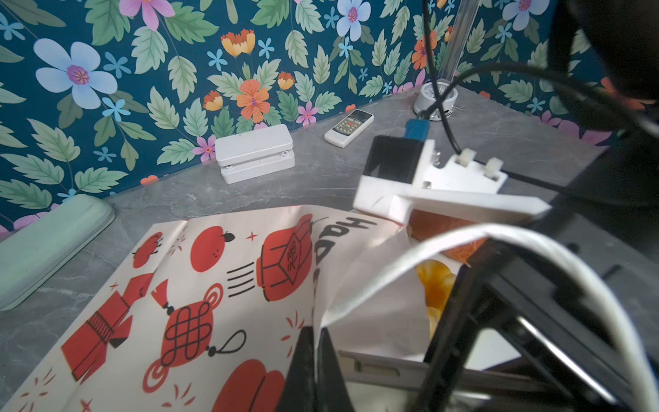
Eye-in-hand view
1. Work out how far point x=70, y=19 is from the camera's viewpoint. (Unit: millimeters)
Point x=70, y=19 sits about 311 mm away.
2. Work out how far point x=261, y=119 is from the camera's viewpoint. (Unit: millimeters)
Point x=261, y=119 sits about 524 mm away.
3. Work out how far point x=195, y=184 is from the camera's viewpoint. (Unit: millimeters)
Point x=195, y=184 sits about 445 mm away.
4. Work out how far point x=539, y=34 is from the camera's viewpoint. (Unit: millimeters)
Point x=539, y=34 sits about 517 mm away.
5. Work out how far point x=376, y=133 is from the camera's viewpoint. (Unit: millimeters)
Point x=376, y=133 sits about 523 mm away.
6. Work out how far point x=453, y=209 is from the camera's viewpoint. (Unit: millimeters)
Point x=453, y=209 sits about 113 mm away.
